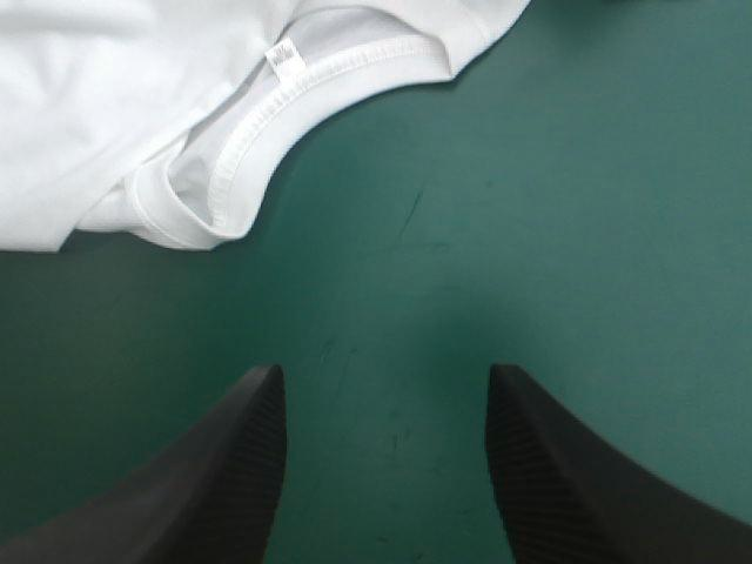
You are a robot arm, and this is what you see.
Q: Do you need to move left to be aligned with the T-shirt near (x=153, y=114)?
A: Yes
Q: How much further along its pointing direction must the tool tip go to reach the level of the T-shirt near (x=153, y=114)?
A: 223 mm
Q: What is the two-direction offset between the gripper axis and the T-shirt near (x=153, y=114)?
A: 123 mm to the left, 32 mm up
